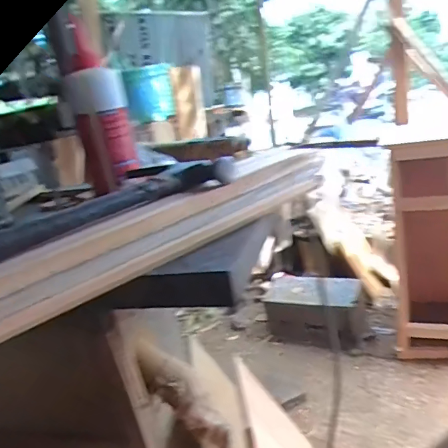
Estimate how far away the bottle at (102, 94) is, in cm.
50.1
